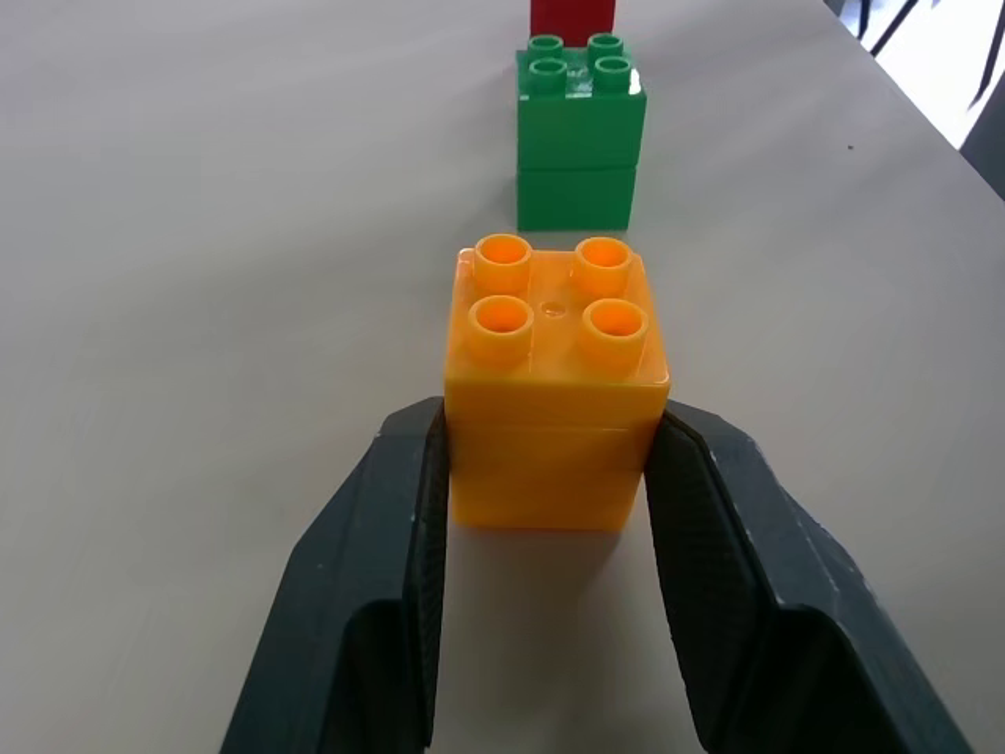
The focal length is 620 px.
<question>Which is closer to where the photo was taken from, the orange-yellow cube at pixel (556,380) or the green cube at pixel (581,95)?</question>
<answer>The orange-yellow cube</answer>
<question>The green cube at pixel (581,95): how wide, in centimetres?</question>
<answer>About 3.1 centimetres</answer>
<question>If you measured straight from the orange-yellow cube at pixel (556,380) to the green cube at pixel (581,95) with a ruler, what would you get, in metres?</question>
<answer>About 0.095 metres</answer>
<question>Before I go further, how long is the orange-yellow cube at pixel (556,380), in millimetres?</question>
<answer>About 46 millimetres</answer>
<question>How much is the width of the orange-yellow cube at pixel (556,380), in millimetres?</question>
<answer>About 30 millimetres</answer>
